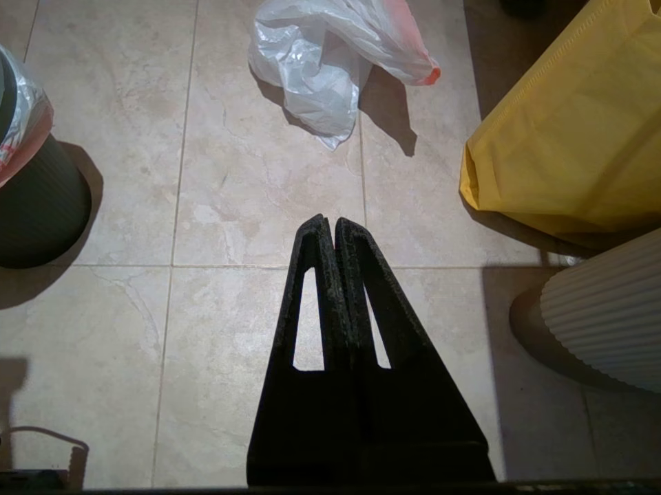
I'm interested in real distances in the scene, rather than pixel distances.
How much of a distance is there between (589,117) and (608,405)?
0.41m

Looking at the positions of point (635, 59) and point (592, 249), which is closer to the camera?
point (635, 59)

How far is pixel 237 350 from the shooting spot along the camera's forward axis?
0.64 metres

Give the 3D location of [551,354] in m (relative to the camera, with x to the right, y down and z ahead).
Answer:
(0.295, 0.144, 0.614)

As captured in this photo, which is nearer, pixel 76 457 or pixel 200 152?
pixel 76 457

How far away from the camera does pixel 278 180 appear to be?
0.72 metres

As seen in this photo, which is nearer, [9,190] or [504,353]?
[9,190]

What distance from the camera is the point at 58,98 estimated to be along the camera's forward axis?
29.39 inches

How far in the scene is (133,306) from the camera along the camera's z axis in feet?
2.11

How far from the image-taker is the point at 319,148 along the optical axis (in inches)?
29.47

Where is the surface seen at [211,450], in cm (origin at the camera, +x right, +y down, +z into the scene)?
(-16.2, 27.6, 59.1)

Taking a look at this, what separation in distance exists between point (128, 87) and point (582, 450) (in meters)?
0.91

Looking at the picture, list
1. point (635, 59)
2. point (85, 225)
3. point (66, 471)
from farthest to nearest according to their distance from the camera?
1. point (85, 225)
2. point (66, 471)
3. point (635, 59)

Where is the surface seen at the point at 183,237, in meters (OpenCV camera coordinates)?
(-0.231, -0.016, 0.682)

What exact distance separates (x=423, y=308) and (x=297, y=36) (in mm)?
451

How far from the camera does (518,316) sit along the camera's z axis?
2.166ft

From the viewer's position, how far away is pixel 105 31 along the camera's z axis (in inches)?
31.43

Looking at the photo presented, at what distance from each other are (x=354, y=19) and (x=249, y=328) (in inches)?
18.22

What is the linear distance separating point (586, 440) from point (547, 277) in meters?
0.23

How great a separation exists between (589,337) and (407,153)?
0.39 metres

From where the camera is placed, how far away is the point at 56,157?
1.884 feet

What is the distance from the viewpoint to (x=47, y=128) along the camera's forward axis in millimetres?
503

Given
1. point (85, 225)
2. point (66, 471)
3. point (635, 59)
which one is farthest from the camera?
point (85, 225)
